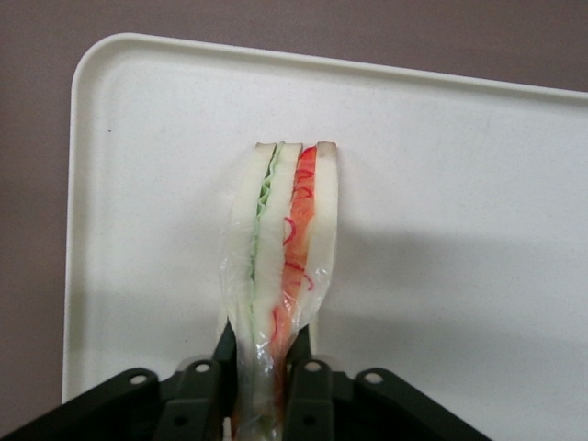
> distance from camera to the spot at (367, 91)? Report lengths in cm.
20.1 cm
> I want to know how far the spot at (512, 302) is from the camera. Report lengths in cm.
21.7 cm
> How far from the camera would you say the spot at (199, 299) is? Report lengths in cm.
22.2 cm
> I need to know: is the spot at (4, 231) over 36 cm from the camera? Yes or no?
No
